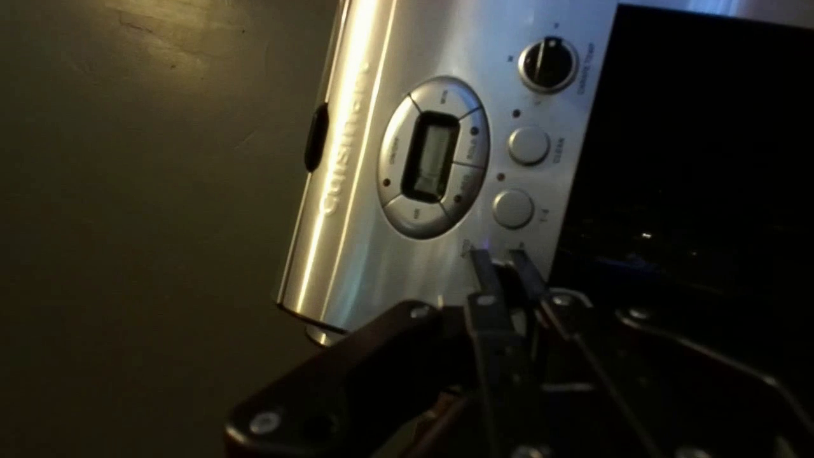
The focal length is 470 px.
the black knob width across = 2.0 cm
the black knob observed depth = 16.7 cm
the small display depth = 18.2 cm
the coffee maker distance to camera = 18.4 cm
